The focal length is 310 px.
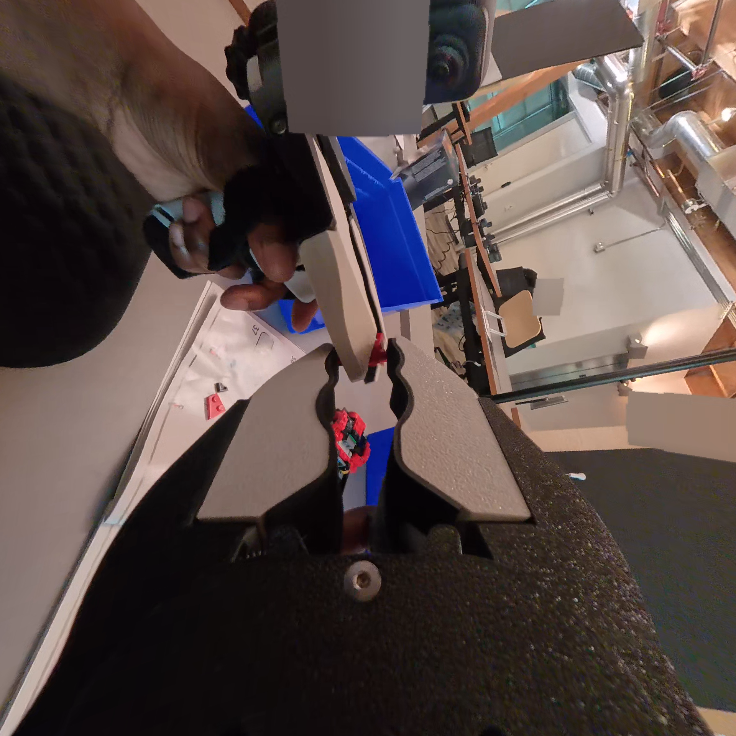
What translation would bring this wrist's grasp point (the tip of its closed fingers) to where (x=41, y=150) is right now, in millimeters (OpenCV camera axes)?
(-181, -112, 29)

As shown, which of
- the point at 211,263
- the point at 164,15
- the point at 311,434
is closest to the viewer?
the point at 311,434

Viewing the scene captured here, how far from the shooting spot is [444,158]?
673mm

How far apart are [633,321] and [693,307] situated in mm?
593

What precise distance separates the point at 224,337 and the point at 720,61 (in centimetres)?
522.4

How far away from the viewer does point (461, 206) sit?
252.0cm

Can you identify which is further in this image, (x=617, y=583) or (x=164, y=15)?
(x=164, y=15)

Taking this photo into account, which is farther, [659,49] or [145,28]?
[659,49]

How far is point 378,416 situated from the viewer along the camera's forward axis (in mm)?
474

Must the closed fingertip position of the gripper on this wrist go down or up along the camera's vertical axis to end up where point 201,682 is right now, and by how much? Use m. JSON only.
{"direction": "down", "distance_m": 0.050}

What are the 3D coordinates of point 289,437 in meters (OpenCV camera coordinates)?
(-0.021, 0.018, 0.081)

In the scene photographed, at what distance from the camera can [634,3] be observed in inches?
123.93

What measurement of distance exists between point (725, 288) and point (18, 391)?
5571 millimetres

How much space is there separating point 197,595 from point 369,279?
0.14 meters

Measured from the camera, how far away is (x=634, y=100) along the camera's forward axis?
12.561 ft

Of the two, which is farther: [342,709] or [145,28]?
[145,28]

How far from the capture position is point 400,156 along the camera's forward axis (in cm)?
89.8

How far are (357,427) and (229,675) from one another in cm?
33.0

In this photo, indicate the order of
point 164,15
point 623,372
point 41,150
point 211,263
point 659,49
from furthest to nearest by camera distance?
point 659,49 → point 623,372 → point 164,15 → point 41,150 → point 211,263

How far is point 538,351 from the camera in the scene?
481.6cm

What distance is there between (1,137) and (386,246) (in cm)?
44.0

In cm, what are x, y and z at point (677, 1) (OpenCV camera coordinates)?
(331.9, -393.1, 331.1)

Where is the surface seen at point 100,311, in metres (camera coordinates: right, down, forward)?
(-0.160, -0.034, 0.184)

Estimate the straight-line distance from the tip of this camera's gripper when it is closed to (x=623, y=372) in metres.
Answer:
1.63

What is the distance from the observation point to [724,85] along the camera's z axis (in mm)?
3382

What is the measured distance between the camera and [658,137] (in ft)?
11.59

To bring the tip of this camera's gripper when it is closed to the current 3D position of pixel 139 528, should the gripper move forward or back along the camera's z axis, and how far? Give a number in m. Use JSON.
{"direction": "back", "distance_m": 0.083}
